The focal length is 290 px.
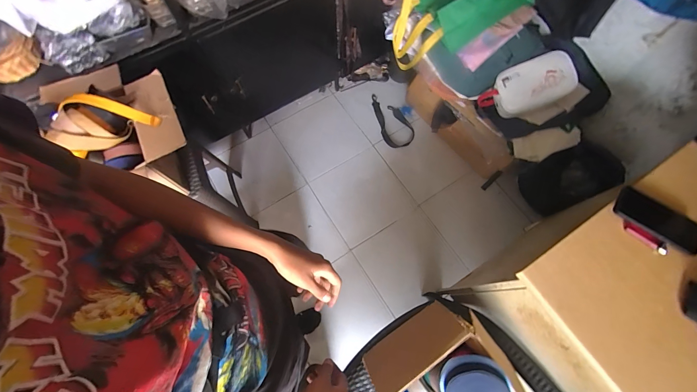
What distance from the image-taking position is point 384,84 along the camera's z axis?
5.486 ft

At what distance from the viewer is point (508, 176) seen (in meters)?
1.393

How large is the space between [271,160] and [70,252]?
136.8 centimetres

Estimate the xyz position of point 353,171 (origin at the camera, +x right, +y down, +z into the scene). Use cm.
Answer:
(2.6, -12.7, 155.1)

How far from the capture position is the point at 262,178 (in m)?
1.543

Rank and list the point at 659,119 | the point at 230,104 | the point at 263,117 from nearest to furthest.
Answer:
the point at 659,119 < the point at 230,104 < the point at 263,117

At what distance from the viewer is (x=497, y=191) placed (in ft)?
4.729

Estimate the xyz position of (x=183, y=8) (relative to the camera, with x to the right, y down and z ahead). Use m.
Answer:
(-0.508, -0.577, 0.904)

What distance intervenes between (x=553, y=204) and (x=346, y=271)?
95.2 centimetres

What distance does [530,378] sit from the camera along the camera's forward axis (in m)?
0.773

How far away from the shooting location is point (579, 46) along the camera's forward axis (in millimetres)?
1030

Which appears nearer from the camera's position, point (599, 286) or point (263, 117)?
point (599, 286)

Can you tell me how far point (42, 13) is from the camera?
27.54 inches

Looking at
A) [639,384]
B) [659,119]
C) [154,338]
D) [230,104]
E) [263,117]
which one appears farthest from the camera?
[263,117]

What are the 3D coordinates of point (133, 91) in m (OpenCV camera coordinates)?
(-0.595, -0.289, 0.815)

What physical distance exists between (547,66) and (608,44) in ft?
0.584

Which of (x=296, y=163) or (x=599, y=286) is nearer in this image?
(x=599, y=286)

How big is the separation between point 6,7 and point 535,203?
180.7 cm

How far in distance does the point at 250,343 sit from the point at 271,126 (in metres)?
1.331

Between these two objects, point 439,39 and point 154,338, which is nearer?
point 154,338

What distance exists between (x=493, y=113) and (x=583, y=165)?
1.321 ft

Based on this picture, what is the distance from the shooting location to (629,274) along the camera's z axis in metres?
0.610

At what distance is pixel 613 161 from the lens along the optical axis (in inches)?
42.82
